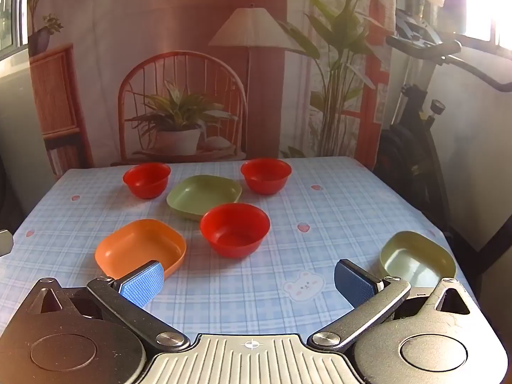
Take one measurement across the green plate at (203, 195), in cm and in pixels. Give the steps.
Real span ≈ 15.0 cm
Edge pixels: (173, 209), (232, 179)
Span in pixels = √((232 - 173)² + (209 - 179)²) = 66 px
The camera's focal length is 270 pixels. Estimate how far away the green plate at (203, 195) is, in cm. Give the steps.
Distance = focal length × real span / span in pixels = 270 × 15.0 / 66 = 61.4 cm
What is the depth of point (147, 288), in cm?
10.7
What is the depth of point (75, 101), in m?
0.698
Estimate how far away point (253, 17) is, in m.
0.638
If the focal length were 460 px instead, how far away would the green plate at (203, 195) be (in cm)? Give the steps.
Distance = focal length × real span / span in pixels = 460 × 15.0 / 66 = 104.5 cm
